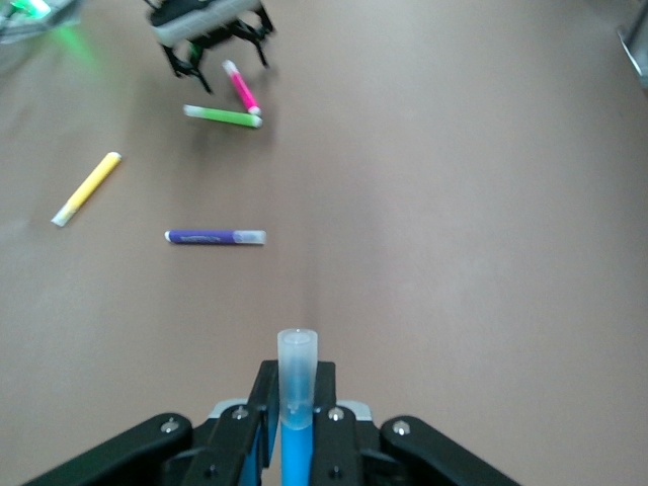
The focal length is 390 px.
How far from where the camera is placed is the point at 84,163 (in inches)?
23.94

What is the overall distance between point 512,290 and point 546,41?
34.3 centimetres

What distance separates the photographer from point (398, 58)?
54.4 centimetres

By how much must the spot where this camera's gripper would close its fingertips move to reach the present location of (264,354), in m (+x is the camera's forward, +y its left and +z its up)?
(0.237, 0.052, -0.053)

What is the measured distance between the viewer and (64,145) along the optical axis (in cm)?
64.3

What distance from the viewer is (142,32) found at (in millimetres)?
739

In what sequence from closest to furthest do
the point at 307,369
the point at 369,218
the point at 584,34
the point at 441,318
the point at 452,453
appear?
the point at 452,453 < the point at 307,369 < the point at 441,318 < the point at 369,218 < the point at 584,34

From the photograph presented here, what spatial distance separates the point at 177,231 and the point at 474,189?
1.163ft

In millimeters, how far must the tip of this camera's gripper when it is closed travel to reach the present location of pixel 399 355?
224

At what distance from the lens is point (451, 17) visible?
55.4 centimetres

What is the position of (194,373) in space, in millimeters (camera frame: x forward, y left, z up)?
(410, 138, -135)

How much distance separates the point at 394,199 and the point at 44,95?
2.307ft

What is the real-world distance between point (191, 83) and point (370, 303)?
47.6 cm

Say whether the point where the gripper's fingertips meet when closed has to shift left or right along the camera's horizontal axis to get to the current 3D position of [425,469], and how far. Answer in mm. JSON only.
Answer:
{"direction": "right", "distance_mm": 35}

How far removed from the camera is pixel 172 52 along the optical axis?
0.513 metres

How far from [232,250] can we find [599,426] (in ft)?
1.280

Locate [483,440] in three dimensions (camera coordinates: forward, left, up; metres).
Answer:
(0.322, -0.130, -0.163)

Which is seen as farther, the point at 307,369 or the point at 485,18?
the point at 485,18

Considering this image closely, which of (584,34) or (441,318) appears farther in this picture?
(584,34)

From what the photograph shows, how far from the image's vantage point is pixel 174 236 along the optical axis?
19.08 inches

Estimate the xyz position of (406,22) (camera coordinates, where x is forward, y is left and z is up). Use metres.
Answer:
(0.573, -0.118, 0.327)

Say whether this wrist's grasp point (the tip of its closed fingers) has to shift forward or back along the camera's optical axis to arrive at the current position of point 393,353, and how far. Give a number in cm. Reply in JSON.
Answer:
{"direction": "forward", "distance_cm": 20.7}

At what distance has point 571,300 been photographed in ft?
1.161

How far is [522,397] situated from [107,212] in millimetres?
551

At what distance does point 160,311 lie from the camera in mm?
454

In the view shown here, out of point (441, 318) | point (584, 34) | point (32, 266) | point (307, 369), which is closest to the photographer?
point (307, 369)

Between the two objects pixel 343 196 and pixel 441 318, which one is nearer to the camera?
pixel 441 318
